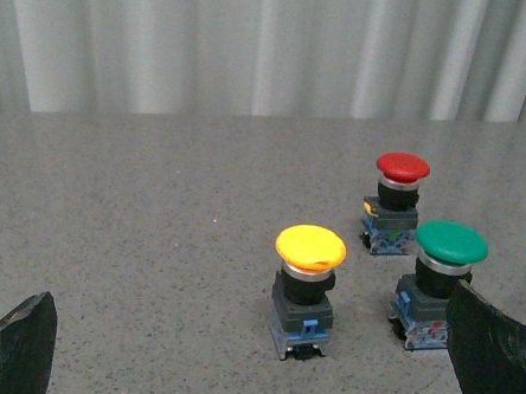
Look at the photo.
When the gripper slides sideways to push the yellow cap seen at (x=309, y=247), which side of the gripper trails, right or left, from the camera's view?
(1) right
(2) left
2
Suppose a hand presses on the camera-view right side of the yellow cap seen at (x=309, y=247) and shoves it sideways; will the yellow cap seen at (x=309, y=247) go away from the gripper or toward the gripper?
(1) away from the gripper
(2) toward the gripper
2
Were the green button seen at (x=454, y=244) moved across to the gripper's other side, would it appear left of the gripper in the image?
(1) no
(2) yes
2
